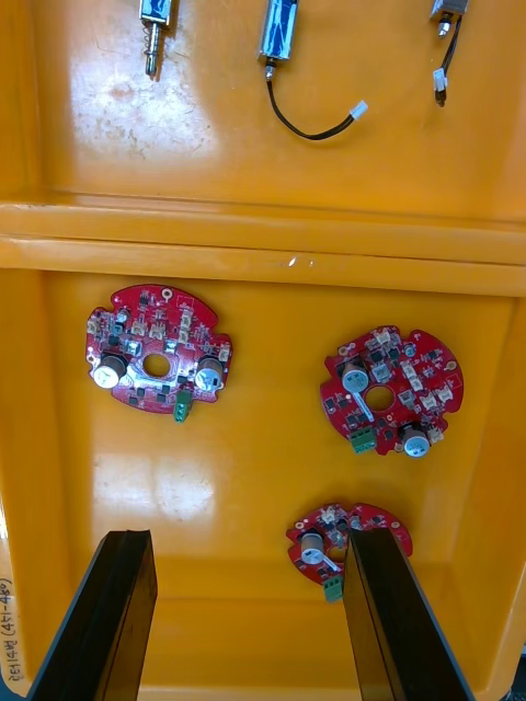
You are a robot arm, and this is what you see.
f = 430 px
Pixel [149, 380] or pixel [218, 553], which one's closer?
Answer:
Pixel [149, 380].
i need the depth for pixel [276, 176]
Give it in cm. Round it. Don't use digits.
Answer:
Twenty-five centimetres.
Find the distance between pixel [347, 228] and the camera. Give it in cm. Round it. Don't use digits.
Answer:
Twenty centimetres.
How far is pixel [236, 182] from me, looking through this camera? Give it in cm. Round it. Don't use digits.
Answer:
Twenty-five centimetres.
